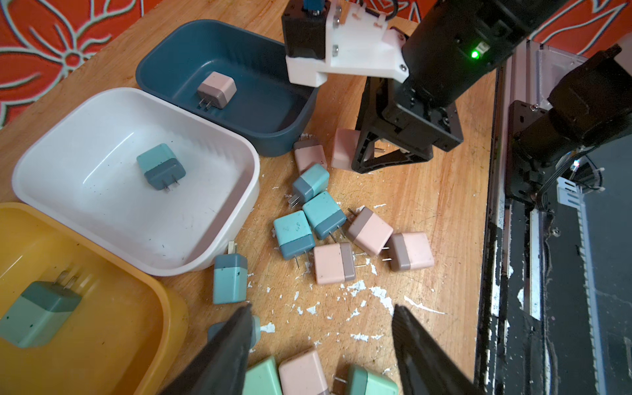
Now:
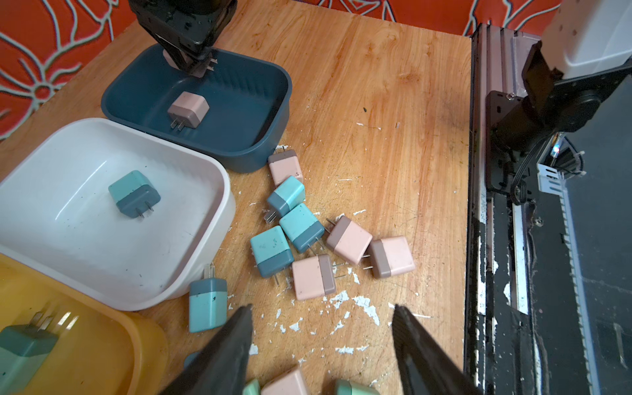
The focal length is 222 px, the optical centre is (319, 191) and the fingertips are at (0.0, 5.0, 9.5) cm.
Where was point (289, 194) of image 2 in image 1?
[314, 181]
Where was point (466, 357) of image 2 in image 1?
[477, 356]
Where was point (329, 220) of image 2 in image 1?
[351, 210]
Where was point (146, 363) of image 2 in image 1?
[173, 327]
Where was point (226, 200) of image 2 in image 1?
[255, 180]
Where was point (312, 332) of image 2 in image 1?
[328, 316]
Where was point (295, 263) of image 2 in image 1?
[316, 248]
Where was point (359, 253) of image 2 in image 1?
[380, 245]
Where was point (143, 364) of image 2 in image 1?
[170, 327]
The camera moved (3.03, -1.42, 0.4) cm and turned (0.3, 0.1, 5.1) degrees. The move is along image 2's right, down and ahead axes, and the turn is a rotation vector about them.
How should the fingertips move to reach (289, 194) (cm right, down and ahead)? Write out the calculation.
Same point in image 1: (314, 181)
Lens distortion: small
With the camera's turn undone = (314, 181) rotated by (-0.3, -0.1, -5.1) degrees = (313, 183)
Disparity in x = 313 − 289 = 24 px
Pixels from centre = 313 − 319 = -6 px
Depth = (focal length × move right − pixels from centre × move ahead) ÷ disparity = (222 × 3.03 − (-6) × 0.4) ÷ 24 = (672.66 − (-2.4)) ÷ 24 = 675.06 ÷ 24 = 28.1 cm
Right of the camera = (x − centre x) × depth ÷ focal length = (289 − 319) × 28.1 ÷ 222 = -3.8 cm
Down from the camera = (y − centre y) × depth ÷ focal length = (194 − 191) × 28.1 ÷ 222 = 0.4 cm
Offset = (right, down, depth) − fingertips = (-3.8, 0.4, 28.1) − (0.0, 5.0, 9.5) = (-3.8, -4.6, 18.6) cm
Between the fingers? no
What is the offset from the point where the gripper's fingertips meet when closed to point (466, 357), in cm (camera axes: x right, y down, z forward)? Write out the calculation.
Same point in image 1: (477, 356)
Lens distortion: small
With the camera's turn undone = (477, 356) rotated by (-0.3, -0.1, -5.1) degrees = (491, 343)
Disparity in x = 491 − 466 = 25 px
Pixels from centre = 491 − 319 = 172 px
Depth = (focal length × move right − pixels from centre × move ahead) ÷ disparity = (222 × 3.03 − 172 × 0.4) ÷ 25 = (672.66 − 68.8) ÷ 25 = 603.86 ÷ 25 = 24.2 cm
Right of the camera ≈ 16.1 cm
Down from the camera ≈ 17.1 cm
Offset = (right, down, depth) − fingertips = (16.1, 17.1, 24.2) − (0.0, 5.0, 9.5) = (16.1, 12.1, 14.7) cm
Between the fingers? no
